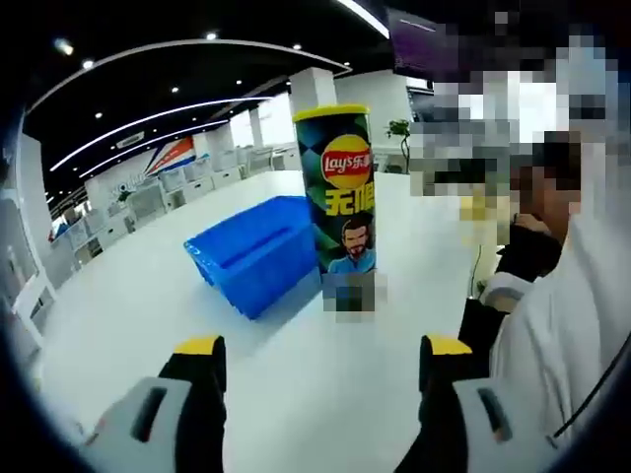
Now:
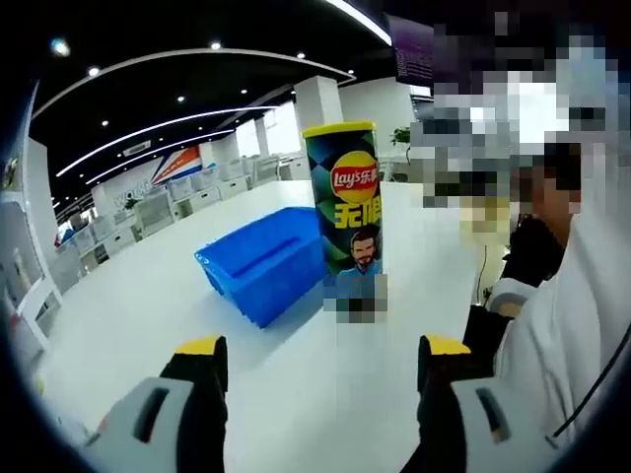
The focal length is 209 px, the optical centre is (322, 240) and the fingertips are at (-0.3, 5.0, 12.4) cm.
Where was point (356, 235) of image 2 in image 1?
[347, 223]
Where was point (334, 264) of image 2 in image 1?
[325, 253]
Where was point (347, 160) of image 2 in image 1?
[338, 144]
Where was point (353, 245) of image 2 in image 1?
[344, 234]
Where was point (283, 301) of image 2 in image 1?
[273, 291]
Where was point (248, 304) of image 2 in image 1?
[238, 295]
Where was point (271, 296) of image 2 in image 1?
[261, 286]
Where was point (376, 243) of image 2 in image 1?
[368, 232]
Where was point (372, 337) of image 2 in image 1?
[366, 331]
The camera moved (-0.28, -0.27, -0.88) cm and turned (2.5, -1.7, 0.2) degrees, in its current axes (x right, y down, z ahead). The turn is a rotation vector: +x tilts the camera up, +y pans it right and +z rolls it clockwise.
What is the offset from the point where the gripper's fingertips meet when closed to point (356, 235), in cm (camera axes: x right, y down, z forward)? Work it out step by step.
In image 1: (347, 223)
Lens distortion: small
Corrected for the turn = (347, 223) rotated by (-2.5, 1.7, -0.2) degrees = (353, 232)
Parallax in x = 353 - 356 = -3 px, too small to triangulate
Depth by eye: about 19.2 cm
Right of the camera = (x - centre x) * depth / focal length = (356 - 322) * 19.2 / 209 = 3.1 cm
Down from the camera = (y - centre y) * depth / focal length = (235 - 240) * 19.2 / 209 = -0.5 cm
From the fingertips = (right, down, depth) - fingertips = (3.1, -0.5, 19.2) - (-0.3, 5.0, 12.4) = (3.4, -5.5, 6.8) cm
Between the fingers? no
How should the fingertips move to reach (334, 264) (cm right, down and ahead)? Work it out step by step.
In image 1: (325, 253)
Lens distortion: small
Corrected for the turn = (325, 253) rotated by (-2.5, 1.7, -0.2) degrees = (331, 262)
Parallax in x = 331 - 334 = -3 px, too small to triangulate
Depth by eye: about 21.3 cm
Right of the camera = (x - centre x) * depth / focal length = (334 - 322) * 21.3 / 209 = 1.2 cm
Down from the camera = (y - centre y) * depth / focal length = (264 - 240) * 21.3 / 209 = 2.4 cm
From the fingertips = (right, down, depth) - fingertips = (1.2, 2.4, 21.3) - (-0.3, 5.0, 12.4) = (1.5, -2.6, 8.9) cm
Between the fingers? no
